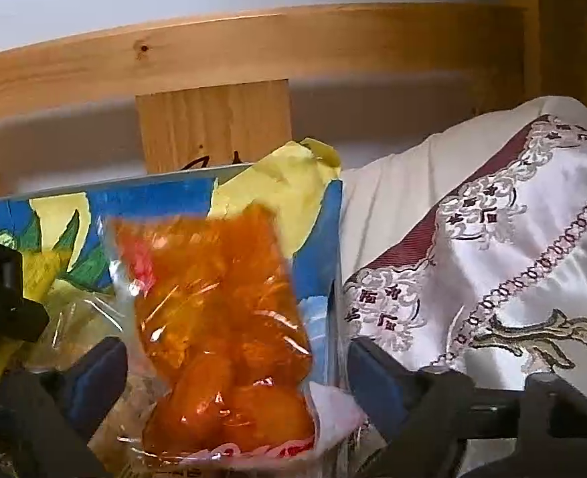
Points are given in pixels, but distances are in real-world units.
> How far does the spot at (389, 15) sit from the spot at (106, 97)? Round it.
Roughly 22cm.
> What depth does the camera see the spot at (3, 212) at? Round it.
Roughly 35cm.
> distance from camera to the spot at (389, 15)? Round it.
Roughly 35cm.
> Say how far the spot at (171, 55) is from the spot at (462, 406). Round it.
Roughly 33cm.
